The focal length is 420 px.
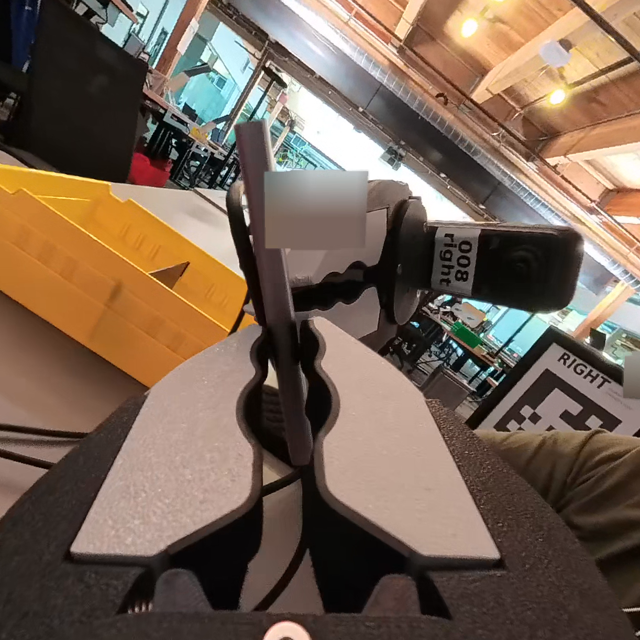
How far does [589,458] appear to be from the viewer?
0.415 meters

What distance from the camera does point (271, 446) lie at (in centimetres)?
44.4

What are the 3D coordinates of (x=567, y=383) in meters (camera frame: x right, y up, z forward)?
(0.437, -0.120, 0.778)

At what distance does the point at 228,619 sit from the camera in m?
0.048

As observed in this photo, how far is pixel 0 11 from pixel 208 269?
2.844m

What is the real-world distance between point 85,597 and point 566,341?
2.922 ft

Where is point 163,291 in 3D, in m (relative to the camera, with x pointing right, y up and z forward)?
(-0.141, 0.022, 0.368)

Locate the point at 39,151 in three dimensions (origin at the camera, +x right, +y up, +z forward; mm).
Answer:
(-818, 480, 1212)

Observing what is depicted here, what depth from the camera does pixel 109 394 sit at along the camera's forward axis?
0.357m

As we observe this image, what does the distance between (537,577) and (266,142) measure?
0.106m

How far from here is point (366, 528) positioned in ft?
0.213

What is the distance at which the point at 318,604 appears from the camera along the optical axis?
30.6cm

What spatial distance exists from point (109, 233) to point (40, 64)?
965 millimetres

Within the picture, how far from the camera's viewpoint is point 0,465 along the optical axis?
238 mm

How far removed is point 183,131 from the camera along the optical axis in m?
4.576

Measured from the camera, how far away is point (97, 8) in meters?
2.394
